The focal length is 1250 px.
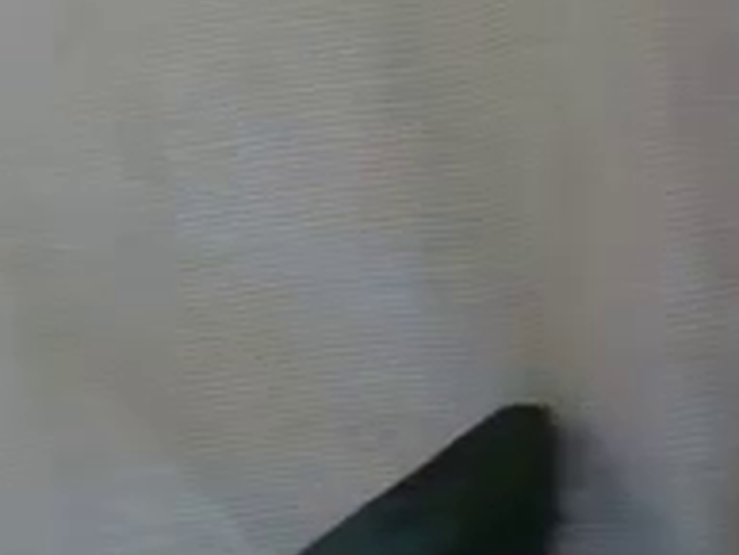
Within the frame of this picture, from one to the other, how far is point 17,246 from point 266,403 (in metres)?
0.024

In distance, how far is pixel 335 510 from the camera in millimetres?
104

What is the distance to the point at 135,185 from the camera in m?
0.105

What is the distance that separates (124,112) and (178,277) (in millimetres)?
14

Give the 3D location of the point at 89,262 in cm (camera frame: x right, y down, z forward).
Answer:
(-2.1, -0.1, 10.7)

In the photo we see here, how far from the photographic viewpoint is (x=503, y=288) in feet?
0.323

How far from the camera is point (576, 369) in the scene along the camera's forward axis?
0.321ft

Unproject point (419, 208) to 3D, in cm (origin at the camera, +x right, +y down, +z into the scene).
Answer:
(0.4, -0.5, 9.9)

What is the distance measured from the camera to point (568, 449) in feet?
0.326

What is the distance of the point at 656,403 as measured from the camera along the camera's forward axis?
0.316 feet

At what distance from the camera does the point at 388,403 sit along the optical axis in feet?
0.335

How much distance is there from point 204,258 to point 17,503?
2.6 centimetres

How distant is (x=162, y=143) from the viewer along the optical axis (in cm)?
10.4

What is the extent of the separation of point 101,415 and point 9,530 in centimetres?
1.3

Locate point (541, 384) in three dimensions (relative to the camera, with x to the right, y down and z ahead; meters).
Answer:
(0.014, 0.009, 0.099)

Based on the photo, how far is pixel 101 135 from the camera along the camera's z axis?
0.346ft

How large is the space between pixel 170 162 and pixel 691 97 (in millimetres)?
41

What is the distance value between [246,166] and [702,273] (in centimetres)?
3.7
